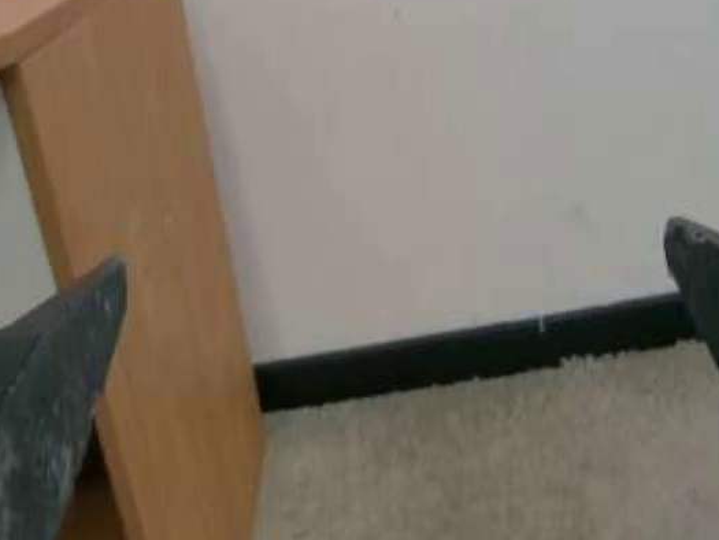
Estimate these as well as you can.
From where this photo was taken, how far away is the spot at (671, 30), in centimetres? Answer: I'd estimate 72.0 cm.
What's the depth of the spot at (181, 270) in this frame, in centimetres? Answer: 57.9 cm from the camera.
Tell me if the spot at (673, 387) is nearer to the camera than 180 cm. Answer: Yes.
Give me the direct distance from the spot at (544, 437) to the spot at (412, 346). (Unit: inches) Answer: About 6.9 in.
